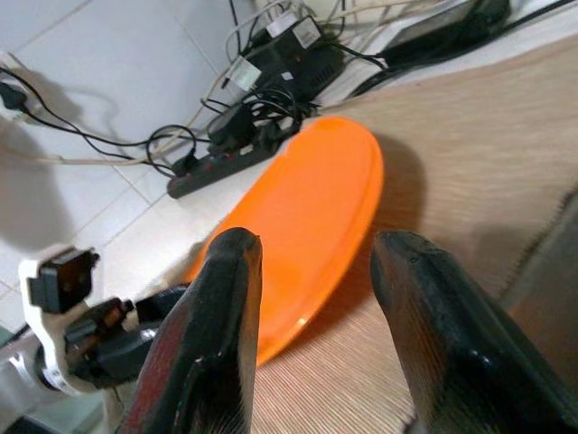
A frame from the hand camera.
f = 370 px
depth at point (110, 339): 25.3 cm
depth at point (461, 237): 19.3 cm
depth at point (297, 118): 51.5 cm
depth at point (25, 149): 63.6 cm
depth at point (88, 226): 70.8 cm
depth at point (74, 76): 64.7 cm
